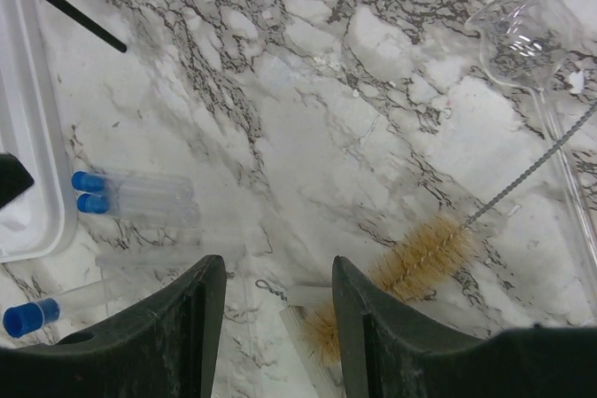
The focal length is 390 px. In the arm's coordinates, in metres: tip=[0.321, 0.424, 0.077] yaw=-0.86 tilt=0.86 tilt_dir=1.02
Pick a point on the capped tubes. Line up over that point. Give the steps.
Capped tubes: at (135, 196)
Spot straight below the gripper: (318, 244)
Error right in the picture ~ -0.119 m
Error up in the picture ~ 0.026 m
Picture right, in the arm's axes = (cos(yaw), sin(yaw)) = (cos(-0.86), sin(-0.86)) = (0.652, -0.758)
Picture up, in the arm's axes = (-sin(yaw), cos(yaw)) = (0.758, 0.652)
Move = error right * picture right + error up * picture up = -0.119 * (0.652, -0.758) + 0.026 * (0.758, 0.652) = (-0.058, 0.107) m
New position = tip + move = (0.321, 0.424) + (-0.058, 0.107) = (0.263, 0.531) m
Length of the move = sqrt((-0.058)**2 + 0.107**2) = 0.122 m
Lined up before the move (within 0.02 m)? 0.122 >= 0.02, so no
